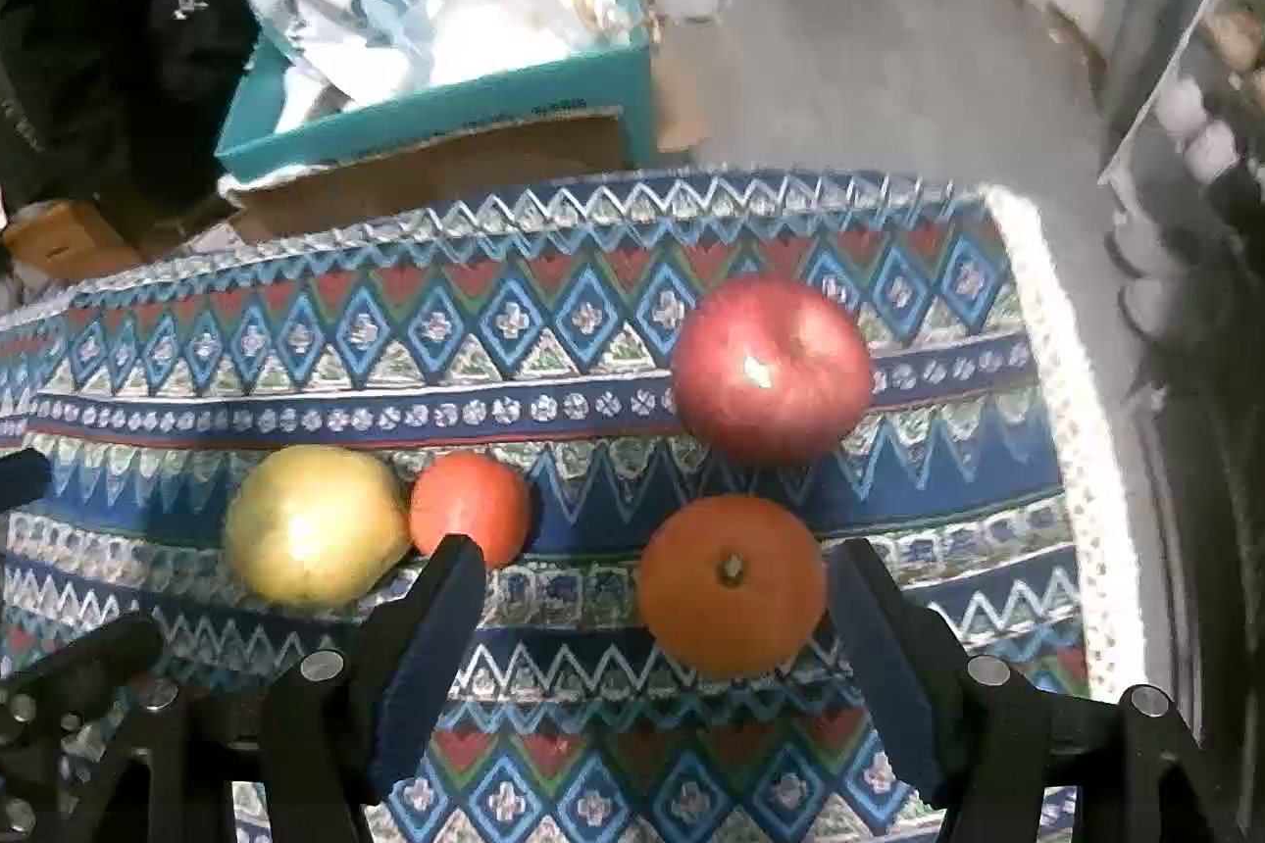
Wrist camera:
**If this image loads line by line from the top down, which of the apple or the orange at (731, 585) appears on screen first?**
The apple.

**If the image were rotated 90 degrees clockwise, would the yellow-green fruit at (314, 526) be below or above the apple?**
Above.

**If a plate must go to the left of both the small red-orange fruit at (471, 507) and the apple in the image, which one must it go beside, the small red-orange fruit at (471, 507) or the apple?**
The small red-orange fruit.

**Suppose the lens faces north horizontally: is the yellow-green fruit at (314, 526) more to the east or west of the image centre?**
West.

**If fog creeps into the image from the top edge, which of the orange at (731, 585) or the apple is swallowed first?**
The apple.

